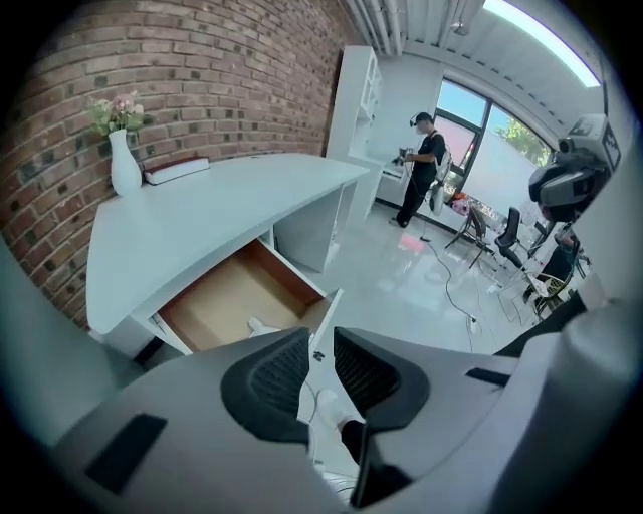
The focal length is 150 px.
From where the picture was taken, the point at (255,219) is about 0.9 ft away.
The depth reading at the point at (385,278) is 4.3 ft.
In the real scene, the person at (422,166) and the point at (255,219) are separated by 7.4 ft, point to point.
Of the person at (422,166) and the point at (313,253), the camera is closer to the point at (313,253).
